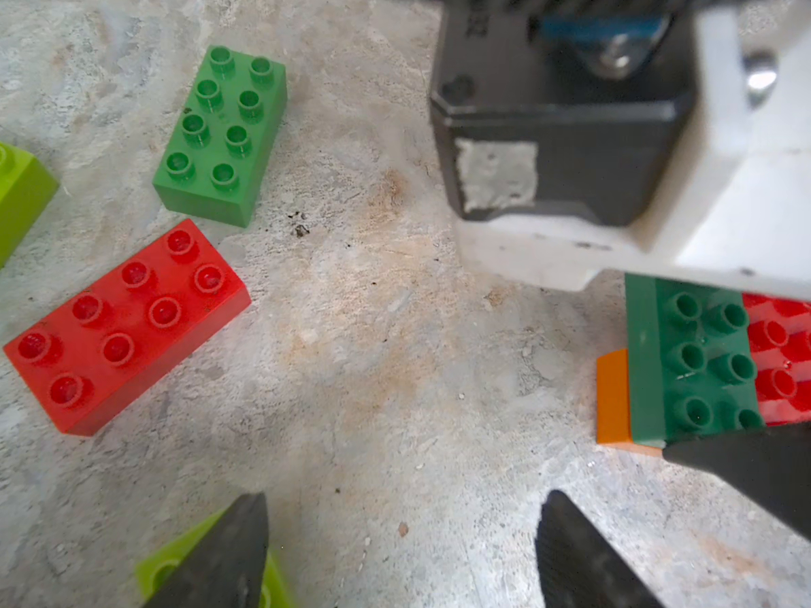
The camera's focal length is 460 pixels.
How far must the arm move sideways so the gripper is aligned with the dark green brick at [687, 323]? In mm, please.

right by 91mm

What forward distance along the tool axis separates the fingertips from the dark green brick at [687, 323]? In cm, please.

5.8cm

